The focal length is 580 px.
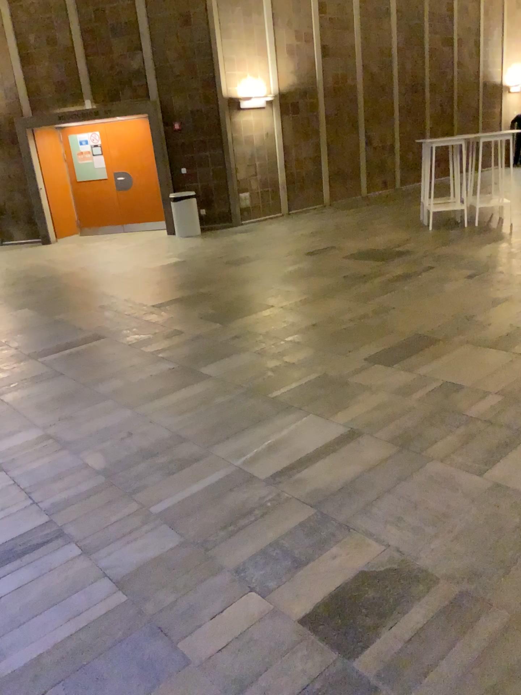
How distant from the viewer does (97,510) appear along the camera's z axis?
240 centimetres

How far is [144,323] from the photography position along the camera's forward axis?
195 inches

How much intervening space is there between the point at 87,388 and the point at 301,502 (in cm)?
192

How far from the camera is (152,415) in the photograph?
321 cm

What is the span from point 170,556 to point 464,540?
3.39ft

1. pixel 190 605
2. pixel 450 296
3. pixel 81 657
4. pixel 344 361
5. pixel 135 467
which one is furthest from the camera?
pixel 450 296

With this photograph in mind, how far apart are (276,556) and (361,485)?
53 cm

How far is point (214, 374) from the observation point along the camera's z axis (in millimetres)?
3691

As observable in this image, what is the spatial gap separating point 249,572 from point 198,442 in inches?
38.8

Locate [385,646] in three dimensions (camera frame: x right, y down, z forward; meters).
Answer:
(0.35, 0.86, 1.62)

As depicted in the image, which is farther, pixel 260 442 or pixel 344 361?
pixel 344 361

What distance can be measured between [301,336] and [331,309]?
0.64m

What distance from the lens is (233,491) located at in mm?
2436

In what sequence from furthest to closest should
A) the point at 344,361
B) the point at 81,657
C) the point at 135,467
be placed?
the point at 344,361, the point at 135,467, the point at 81,657

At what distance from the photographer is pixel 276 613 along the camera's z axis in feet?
5.79

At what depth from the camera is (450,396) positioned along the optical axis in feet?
10.0

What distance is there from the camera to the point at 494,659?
155 centimetres

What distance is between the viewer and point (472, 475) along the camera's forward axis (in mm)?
2344

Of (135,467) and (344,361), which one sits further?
(344,361)

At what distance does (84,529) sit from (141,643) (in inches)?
27.0

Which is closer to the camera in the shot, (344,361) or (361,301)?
(344,361)

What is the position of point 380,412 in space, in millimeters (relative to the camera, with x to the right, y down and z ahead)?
(622, 375, 2973)

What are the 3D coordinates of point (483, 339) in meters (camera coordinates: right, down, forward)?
(1.47, 0.00, 3.78)
